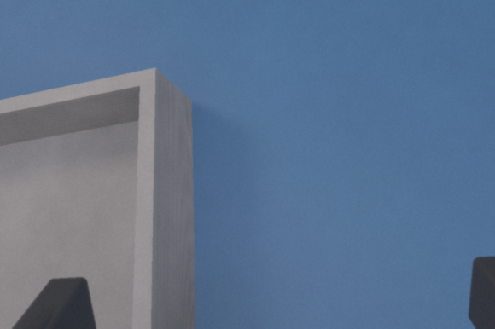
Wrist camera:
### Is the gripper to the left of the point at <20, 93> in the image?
No

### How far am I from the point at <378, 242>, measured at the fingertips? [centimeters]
Roughly 7 cm

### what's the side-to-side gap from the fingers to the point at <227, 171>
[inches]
1 in to the left

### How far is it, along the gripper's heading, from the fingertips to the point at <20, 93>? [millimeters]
Roughly 144 mm

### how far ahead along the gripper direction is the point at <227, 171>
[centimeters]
Roughly 9 cm

